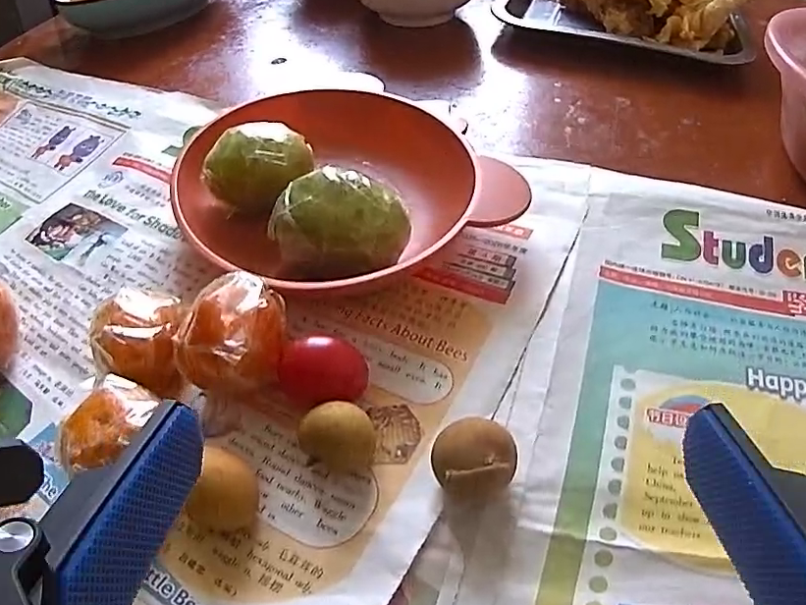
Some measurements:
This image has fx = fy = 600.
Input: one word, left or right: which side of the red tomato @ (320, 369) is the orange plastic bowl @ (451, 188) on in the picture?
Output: Right
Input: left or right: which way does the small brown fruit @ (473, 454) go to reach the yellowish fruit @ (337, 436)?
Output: Left
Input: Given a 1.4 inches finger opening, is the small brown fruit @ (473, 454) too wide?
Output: No
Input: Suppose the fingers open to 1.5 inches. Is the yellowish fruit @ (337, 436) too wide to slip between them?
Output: No
